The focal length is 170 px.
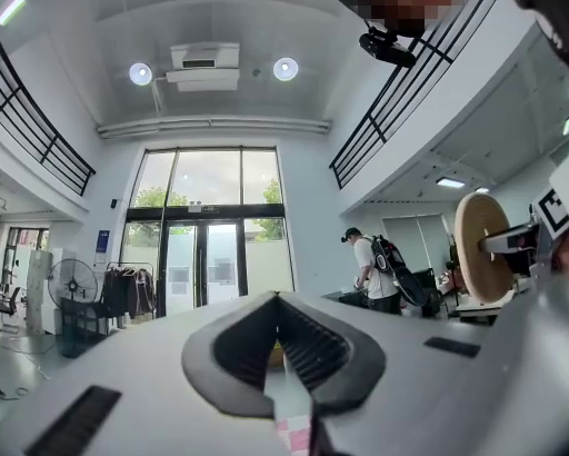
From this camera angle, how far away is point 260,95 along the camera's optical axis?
3617 millimetres

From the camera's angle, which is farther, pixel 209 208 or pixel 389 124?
pixel 209 208

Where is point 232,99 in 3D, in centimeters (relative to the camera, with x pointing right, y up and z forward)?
(-136.9, 343.3, 359.3)

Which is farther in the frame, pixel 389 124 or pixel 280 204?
pixel 280 204

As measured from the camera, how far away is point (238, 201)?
3487 mm

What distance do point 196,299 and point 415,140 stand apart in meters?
4.248

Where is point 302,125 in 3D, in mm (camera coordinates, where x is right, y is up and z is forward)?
(501, 2635, 3817)

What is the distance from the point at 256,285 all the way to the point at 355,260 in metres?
2.070

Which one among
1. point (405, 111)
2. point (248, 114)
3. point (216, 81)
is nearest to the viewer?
point (405, 111)

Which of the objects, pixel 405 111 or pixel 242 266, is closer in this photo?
pixel 405 111

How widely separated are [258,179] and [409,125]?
3.102 meters

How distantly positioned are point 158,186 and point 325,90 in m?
4.863

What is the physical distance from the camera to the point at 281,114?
3.975m

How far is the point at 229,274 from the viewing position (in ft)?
9.992

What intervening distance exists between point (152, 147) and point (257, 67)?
3.361m

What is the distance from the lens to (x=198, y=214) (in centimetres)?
317.5

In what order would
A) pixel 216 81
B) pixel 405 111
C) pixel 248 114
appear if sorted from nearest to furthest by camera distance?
1. pixel 405 111
2. pixel 216 81
3. pixel 248 114

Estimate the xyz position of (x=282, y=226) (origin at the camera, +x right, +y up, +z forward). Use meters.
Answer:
(-0.034, 0.033, 3.562)

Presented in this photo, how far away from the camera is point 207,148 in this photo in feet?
12.230

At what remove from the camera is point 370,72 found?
220.0cm

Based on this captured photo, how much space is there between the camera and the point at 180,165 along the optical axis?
346.2cm

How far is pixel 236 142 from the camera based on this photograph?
3785 millimetres

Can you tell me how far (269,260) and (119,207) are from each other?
132.44 inches
